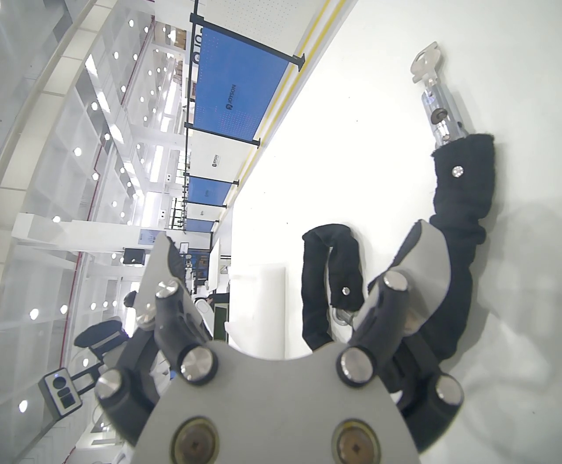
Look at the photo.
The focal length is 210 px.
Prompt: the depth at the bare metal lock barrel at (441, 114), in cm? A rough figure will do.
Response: 15 cm.

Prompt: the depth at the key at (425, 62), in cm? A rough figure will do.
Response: 17 cm.

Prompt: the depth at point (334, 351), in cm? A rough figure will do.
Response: 6 cm.

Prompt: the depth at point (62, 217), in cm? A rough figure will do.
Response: 438 cm.

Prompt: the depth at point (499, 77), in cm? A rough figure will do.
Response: 12 cm.

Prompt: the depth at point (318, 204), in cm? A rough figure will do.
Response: 30 cm.

